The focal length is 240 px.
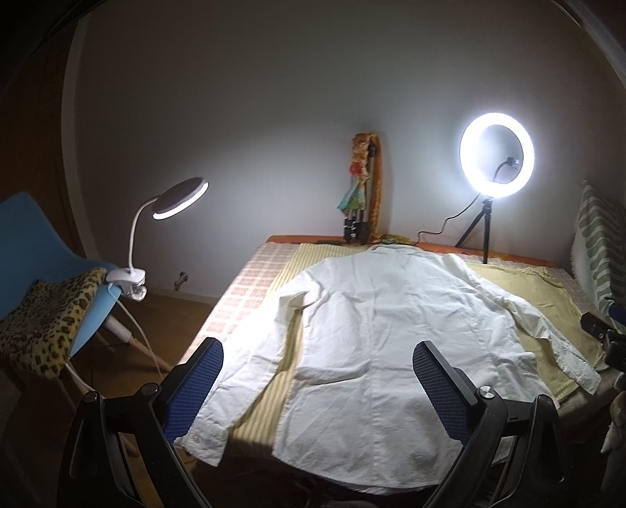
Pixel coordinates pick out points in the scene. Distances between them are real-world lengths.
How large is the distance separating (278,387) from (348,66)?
77.1cm

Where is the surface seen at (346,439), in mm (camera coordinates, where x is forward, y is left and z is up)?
(247, -40, -215)

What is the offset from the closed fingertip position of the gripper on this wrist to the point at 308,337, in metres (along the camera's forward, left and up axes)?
(0.276, 0.012, -0.084)

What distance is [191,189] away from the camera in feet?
1.05

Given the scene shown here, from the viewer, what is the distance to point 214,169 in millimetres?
712

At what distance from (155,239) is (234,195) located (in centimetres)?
48.1

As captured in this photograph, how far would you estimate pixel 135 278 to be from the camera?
46.0 cm

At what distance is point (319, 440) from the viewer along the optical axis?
248 mm

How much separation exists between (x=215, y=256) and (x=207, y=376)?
34.72 inches

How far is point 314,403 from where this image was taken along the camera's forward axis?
0.30 metres

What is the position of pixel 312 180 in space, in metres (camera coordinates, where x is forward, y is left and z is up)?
(0.692, 0.009, 0.267)

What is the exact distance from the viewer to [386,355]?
355mm

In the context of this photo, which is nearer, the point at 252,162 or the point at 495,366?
the point at 495,366

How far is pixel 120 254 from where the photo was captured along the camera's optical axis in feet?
3.26

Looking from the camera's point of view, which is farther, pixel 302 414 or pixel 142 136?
pixel 142 136

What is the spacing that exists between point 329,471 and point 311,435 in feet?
0.18

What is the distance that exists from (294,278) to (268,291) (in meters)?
0.07

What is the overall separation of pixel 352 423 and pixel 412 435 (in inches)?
3.25

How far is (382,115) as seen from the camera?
55.5 centimetres

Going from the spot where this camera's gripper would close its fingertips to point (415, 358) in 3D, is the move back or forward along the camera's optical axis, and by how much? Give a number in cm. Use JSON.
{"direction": "back", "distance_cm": 2.2}

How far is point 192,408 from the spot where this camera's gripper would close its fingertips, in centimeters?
7.6

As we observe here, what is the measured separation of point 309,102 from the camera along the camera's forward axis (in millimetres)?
566

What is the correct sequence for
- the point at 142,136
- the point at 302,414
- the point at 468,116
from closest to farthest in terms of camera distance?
the point at 302,414
the point at 468,116
the point at 142,136

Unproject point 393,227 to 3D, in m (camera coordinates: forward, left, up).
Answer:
(0.730, -0.249, 0.132)

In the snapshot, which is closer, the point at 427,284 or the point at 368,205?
the point at 427,284

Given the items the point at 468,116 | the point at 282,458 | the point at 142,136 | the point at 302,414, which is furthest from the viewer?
the point at 142,136

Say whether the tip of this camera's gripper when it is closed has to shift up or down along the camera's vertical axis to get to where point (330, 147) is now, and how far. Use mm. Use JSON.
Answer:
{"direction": "up", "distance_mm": 384}
